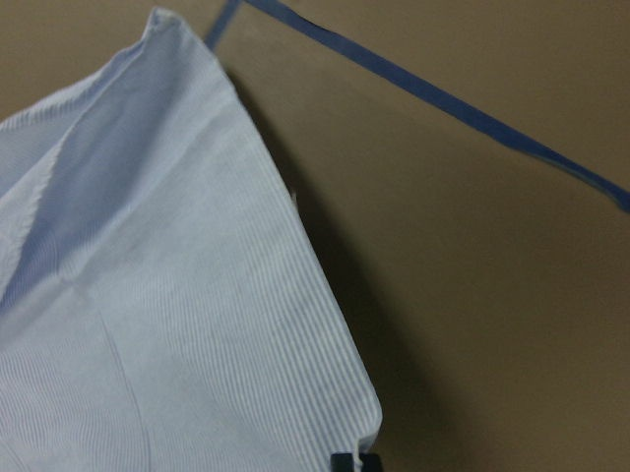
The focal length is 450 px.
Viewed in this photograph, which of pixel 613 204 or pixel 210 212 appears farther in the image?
pixel 210 212

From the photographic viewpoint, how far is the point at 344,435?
186 millimetres

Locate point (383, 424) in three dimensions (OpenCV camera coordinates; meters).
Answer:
(0.037, 0.105, 0.251)

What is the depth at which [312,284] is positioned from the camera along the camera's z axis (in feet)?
0.70

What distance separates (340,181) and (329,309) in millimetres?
88

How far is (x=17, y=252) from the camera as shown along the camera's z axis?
0.30 metres

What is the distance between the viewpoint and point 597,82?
0.757 feet

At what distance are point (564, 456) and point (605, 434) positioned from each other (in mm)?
23

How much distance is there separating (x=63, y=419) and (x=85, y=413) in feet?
0.06

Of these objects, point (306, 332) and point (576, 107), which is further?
point (576, 107)

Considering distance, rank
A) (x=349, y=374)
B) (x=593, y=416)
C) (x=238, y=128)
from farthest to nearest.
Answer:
(x=238, y=128) → (x=593, y=416) → (x=349, y=374)

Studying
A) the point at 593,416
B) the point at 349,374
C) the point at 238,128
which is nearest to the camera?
the point at 349,374

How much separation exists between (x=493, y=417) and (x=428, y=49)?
0.661 feet

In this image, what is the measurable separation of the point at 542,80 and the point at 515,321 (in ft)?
0.42

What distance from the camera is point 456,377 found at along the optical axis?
0.24 meters

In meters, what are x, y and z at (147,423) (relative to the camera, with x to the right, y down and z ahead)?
(-0.099, 0.110, 0.265)

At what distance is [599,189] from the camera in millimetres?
229

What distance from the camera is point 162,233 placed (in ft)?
0.91

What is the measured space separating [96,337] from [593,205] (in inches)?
11.60

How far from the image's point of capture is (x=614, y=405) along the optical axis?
223 millimetres

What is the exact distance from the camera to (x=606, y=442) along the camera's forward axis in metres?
0.22

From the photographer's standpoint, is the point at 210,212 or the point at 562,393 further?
the point at 210,212

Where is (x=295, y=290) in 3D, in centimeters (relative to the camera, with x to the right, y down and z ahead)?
(-1.0, 2.7, 21.9)
